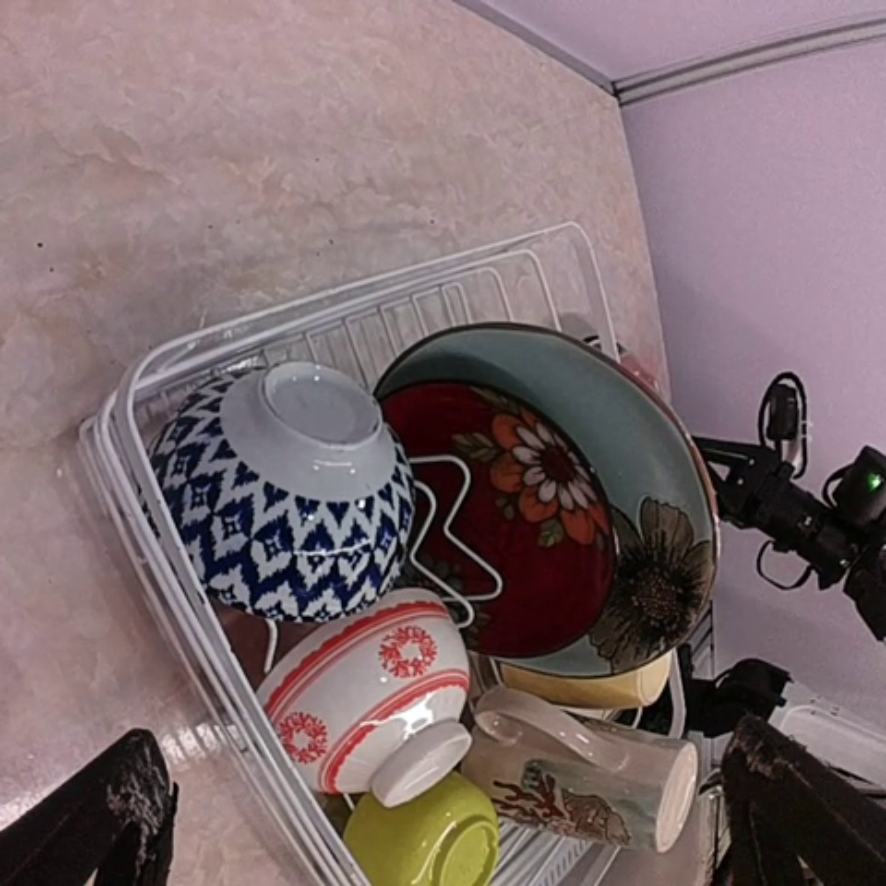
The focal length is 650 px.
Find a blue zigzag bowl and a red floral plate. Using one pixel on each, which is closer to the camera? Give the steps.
Blue zigzag bowl: at (283, 475), depth ≈ 21.3 cm
Red floral plate: at (534, 515), depth ≈ 30.0 cm
Comparison: 21.3 < 30.0
Answer: blue zigzag bowl
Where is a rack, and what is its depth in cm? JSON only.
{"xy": [538, 277], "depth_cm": 55.2}
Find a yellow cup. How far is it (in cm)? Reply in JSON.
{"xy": [440, 838], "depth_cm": 31.4}
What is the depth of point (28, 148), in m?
0.237
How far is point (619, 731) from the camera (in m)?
0.363
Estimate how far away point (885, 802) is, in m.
0.503
